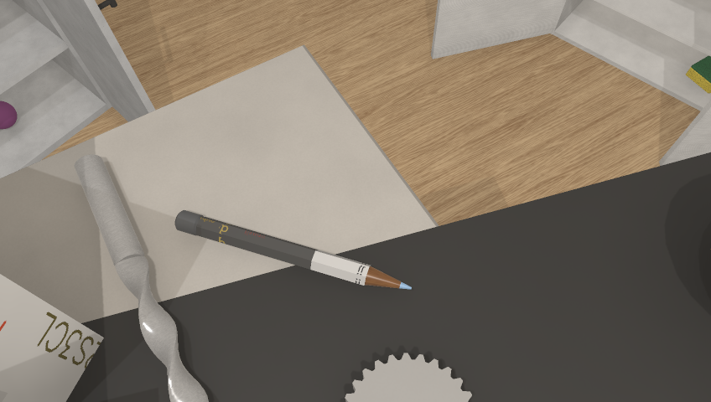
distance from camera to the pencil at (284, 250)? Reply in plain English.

The pencil at (284, 250) sits about 0.218 m away.

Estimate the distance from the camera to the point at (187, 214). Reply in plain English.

About 0.227 m from the camera.

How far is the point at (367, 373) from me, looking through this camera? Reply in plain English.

I'd estimate 0.192 m.

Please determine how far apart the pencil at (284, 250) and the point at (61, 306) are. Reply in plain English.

approx 0.092 m

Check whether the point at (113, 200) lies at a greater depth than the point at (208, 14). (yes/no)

No.

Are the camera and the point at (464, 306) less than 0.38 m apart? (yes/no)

Yes.

